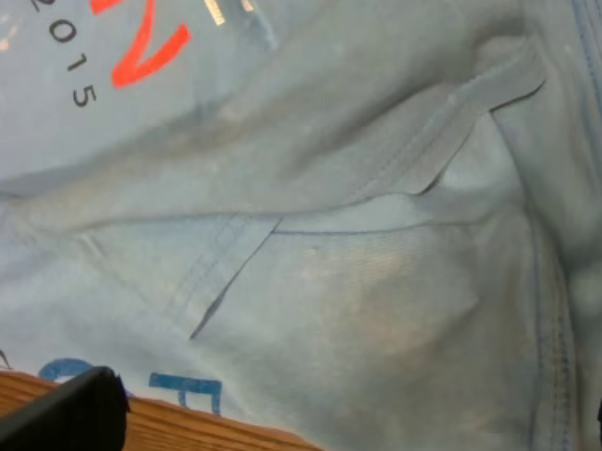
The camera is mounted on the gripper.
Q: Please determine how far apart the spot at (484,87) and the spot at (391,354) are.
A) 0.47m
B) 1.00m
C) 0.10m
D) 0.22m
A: C
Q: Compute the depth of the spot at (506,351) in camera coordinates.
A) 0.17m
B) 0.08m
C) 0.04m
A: A
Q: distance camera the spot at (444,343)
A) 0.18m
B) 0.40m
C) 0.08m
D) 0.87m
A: A
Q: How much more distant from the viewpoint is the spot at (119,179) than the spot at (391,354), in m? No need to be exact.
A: 0.04m
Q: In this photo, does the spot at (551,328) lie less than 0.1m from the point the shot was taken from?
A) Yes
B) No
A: B
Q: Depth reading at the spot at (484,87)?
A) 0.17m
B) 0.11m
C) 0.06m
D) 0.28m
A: A
